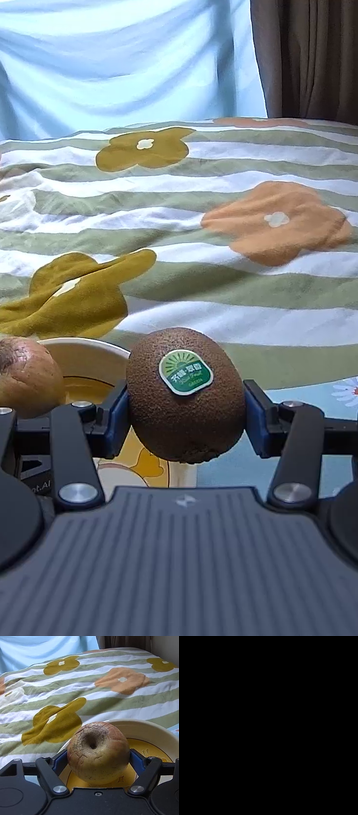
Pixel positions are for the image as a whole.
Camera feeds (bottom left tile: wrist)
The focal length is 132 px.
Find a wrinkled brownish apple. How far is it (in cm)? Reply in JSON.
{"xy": [98, 751], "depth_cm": 11.9}
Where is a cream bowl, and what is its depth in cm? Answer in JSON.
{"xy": [167, 733], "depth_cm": 17.5}
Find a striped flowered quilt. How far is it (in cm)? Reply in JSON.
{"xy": [83, 684], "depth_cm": 67.7}
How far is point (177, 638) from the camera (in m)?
0.751
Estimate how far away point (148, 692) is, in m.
0.583
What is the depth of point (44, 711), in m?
0.563
